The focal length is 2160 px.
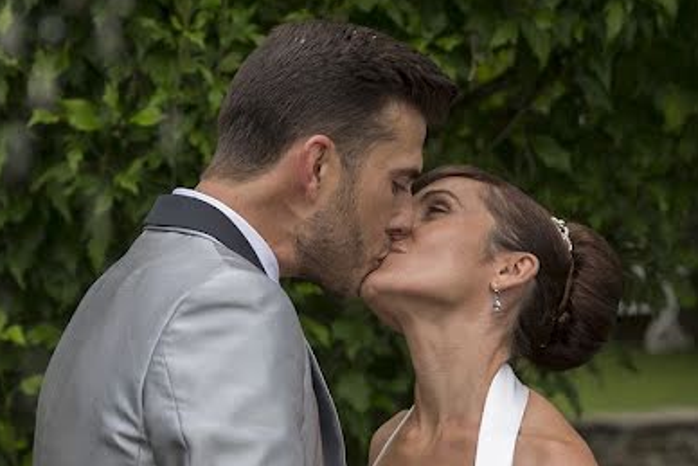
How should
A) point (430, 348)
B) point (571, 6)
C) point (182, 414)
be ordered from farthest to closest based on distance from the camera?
point (571, 6), point (430, 348), point (182, 414)

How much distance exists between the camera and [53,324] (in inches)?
189

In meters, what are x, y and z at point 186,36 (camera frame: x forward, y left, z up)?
(4.73, 0.36, 0.43)

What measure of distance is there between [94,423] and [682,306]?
3.04 m

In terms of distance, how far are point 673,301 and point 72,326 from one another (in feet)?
10.1

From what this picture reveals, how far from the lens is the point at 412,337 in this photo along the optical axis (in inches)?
171

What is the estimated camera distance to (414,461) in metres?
4.36

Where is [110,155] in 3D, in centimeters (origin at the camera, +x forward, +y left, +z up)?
(479, 53, 17)

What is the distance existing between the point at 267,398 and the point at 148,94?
1.83 m

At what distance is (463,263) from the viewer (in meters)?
4.29

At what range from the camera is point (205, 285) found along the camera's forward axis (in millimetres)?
3186

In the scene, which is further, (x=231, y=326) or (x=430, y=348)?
(x=430, y=348)

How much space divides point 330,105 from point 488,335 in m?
0.90

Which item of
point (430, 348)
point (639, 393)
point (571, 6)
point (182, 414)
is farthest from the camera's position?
point (639, 393)

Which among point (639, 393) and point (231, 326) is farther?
point (639, 393)

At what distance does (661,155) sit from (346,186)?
1995 mm

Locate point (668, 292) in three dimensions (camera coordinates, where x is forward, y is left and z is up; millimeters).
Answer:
(6080, -893, -167)

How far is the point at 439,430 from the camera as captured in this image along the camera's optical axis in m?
4.33

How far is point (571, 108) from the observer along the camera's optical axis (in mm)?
5415

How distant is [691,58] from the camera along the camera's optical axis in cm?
541

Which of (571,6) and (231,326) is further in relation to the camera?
(571,6)

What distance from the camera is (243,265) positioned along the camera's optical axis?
10.9 ft

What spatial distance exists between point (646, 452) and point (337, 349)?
5801 mm
